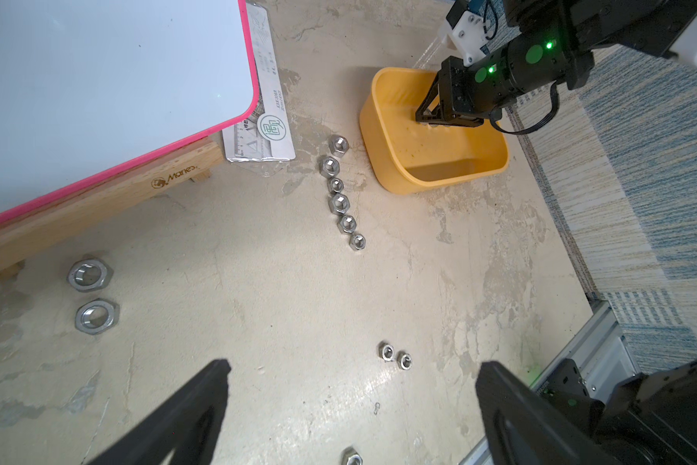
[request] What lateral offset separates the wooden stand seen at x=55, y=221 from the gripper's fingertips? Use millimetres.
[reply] Looks like 202 millimetres left.
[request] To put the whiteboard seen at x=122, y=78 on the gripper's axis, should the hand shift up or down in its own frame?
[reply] It's up in the gripper's frame.
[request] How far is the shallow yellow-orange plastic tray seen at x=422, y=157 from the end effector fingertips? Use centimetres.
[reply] Roughly 37.0 centimetres.
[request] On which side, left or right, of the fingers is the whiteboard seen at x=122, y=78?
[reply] Pretty sure it's left.
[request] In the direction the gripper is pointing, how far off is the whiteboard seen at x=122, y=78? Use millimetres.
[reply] About 131 millimetres.
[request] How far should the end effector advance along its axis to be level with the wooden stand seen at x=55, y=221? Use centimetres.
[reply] Around 9.3 centimetres forward.
